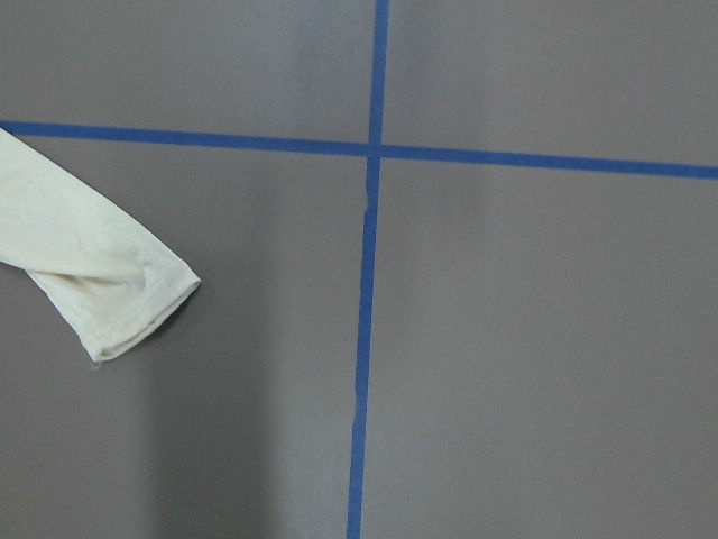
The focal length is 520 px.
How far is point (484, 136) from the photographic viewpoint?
1.313 ft

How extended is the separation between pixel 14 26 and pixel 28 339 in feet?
0.771

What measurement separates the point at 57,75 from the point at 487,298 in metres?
0.365

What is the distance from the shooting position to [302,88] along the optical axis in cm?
39.5

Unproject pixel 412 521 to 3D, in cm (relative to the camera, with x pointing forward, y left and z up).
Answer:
(39.0, -3.9, -19.1)

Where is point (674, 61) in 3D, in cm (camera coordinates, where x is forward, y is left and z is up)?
(40.9, -24.9, 16.3)

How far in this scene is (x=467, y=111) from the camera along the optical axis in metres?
0.400

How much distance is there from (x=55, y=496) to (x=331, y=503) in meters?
0.202

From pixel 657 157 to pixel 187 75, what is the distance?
369 millimetres

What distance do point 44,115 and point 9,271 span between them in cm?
11.9

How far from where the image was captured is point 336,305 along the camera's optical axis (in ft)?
1.286

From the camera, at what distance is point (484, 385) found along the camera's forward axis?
39.5 cm

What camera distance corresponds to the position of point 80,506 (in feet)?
1.244

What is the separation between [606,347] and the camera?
1.313 ft

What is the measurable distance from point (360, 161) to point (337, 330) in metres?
0.130

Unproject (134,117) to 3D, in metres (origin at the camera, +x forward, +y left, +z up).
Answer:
(0.390, 0.170, 0.113)

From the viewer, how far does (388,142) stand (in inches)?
15.62

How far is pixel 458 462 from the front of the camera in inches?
15.45
